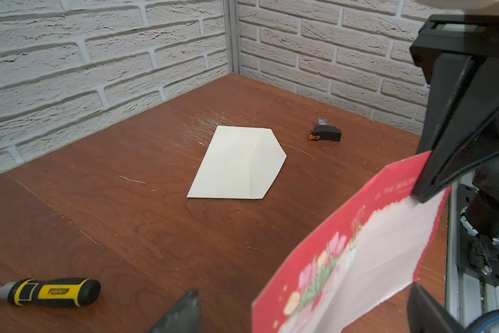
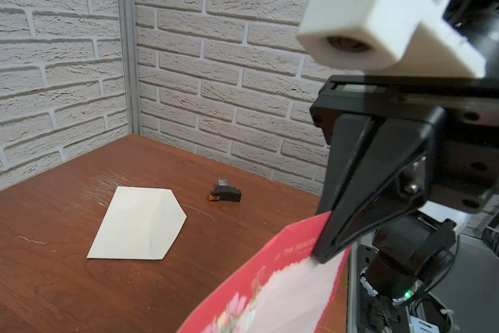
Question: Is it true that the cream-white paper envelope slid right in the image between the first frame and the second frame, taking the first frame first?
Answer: No

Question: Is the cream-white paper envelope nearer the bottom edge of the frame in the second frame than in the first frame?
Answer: Yes

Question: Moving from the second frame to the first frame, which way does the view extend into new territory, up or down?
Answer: Down

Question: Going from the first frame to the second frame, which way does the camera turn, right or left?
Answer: Right

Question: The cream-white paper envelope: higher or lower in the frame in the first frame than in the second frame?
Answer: Higher

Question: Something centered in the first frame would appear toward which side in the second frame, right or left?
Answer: Left

